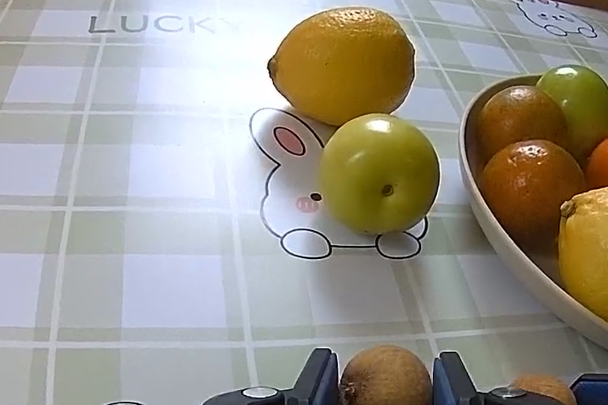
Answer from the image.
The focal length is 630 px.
### Suppose the picture is drawn on a screen starting at its bottom row. Which shows up first, the green apple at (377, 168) or the small brown fruit at (386, 382)?
A. the small brown fruit
B. the green apple
A

### If the items were listed from top to bottom as they appear in the image, would the green apple come after the small brown fruit at (386, 382)?
A. no
B. yes
A

